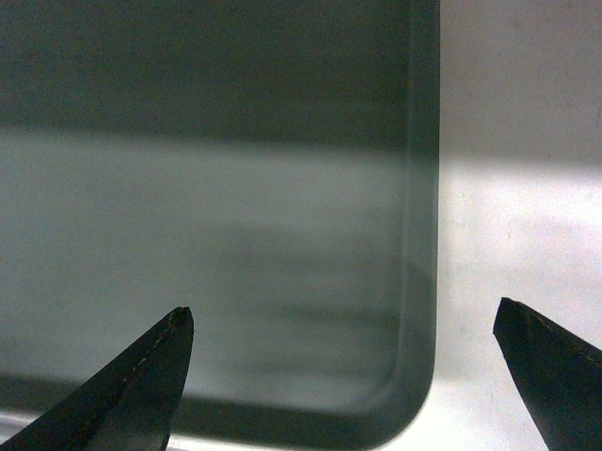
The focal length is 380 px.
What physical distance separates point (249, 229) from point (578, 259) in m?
0.13

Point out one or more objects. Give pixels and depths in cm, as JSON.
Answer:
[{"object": "tray floor", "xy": [207, 207], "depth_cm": 15.6}, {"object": "bare shelf", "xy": [517, 188], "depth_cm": 15.6}]

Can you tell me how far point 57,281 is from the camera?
168mm

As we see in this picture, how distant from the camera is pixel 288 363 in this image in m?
0.14

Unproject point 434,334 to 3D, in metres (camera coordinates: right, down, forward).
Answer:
(0.044, 0.036, 0.132)

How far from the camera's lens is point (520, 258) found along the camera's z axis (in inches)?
5.93

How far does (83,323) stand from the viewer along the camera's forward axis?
163 mm

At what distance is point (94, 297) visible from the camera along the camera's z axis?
16.4 centimetres

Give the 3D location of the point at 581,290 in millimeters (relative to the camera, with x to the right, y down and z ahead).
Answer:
(100, 22, 137)

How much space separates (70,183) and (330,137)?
4.60 inches

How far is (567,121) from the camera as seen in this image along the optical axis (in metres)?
0.16

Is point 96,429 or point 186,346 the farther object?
point 186,346

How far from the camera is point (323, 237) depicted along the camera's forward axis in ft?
0.51

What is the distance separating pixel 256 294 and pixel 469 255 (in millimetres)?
86

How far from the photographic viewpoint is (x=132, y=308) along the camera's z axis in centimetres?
15.6

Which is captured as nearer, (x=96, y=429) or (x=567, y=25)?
(x=96, y=429)

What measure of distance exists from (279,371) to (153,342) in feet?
0.24
